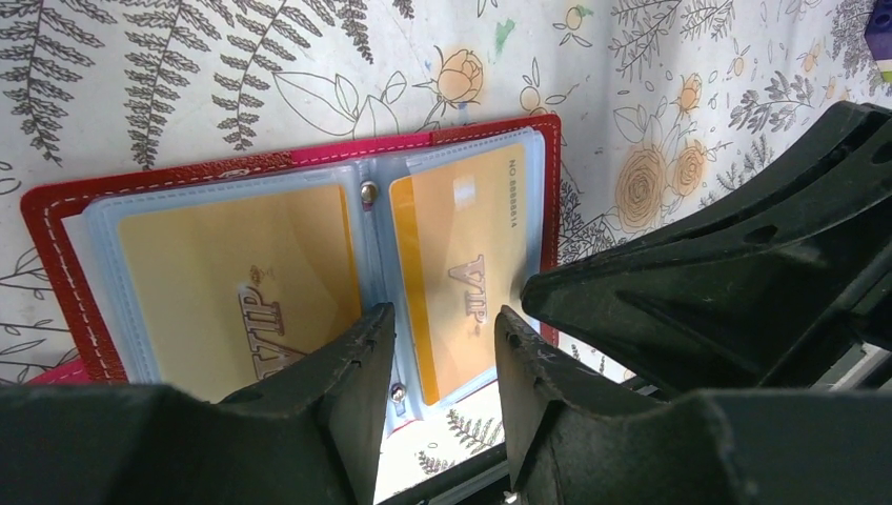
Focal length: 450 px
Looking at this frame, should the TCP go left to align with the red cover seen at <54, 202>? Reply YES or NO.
YES

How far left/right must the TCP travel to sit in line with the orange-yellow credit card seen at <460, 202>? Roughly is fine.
right 6 mm

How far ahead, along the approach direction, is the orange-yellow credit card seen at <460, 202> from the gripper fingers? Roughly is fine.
roughly 31 mm

